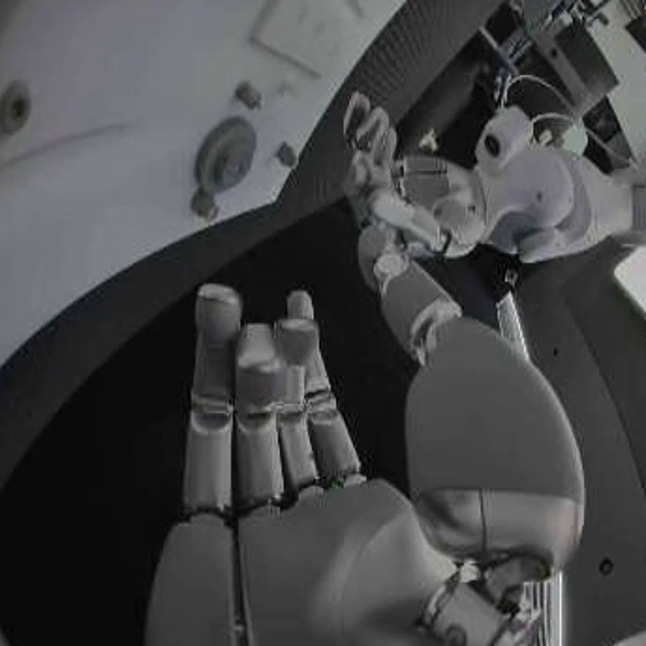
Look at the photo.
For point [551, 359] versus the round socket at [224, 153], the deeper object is point [551, 359].
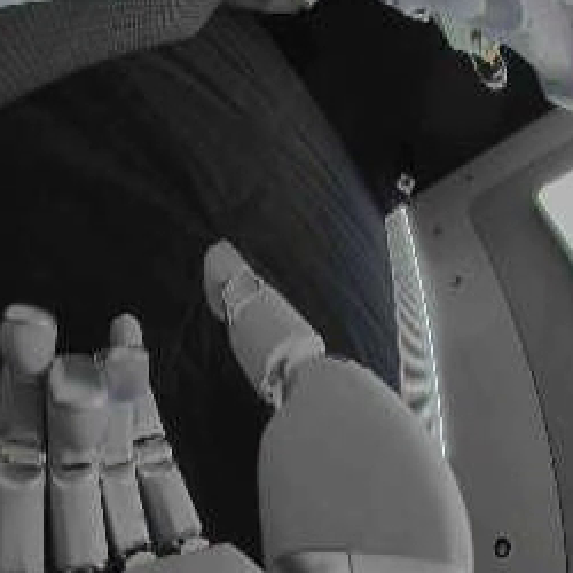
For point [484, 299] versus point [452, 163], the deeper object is point [452, 163].
